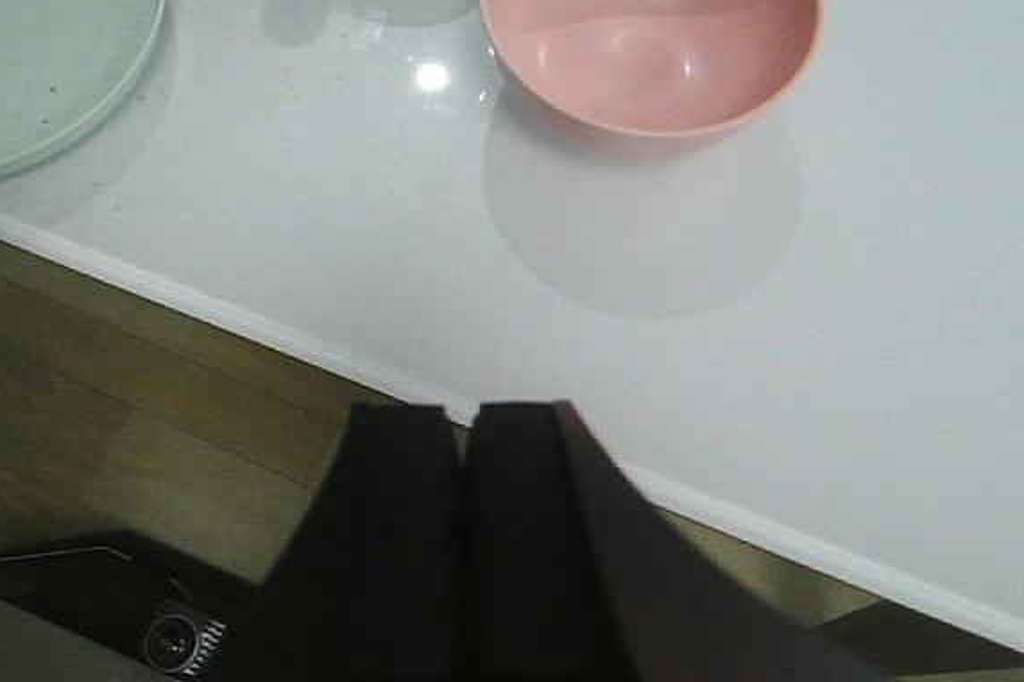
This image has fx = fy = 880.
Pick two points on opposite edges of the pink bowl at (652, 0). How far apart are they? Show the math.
Actual span ≈ 13.6 cm
Opposite edges: (480, 0), (819, 0)
Span in pixels = 819 - 480 = 339 px
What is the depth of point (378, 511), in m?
0.087
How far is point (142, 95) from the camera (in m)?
0.397
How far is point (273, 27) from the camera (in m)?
0.413
